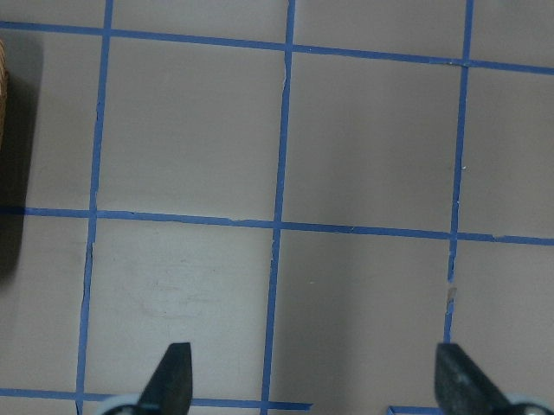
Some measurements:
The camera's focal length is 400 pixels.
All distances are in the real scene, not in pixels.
[request] Pixel (299, 94) from pixel (205, 234), distance? No need to be exact.
[reply] Roughly 23 cm
[request] How far is pixel (210, 108) from me, looking through this camera? No need to be exact.
[reply] Roughly 53 cm
[request] How distant is pixel (206, 300) from pixel (519, 322)? No need to be exact.
[reply] Roughly 43 cm
[request] Where along the depth axis is pixel (206, 300), counting from the camera? No need to be exact.
[reply] Roughly 53 cm
[request] Judge whether pixel (9, 43) lies more than 100 cm away from the camera.
[reply] No
[request] At what distance from the camera does pixel (177, 169) appear? No need to be exact.
[reply] Roughly 53 cm
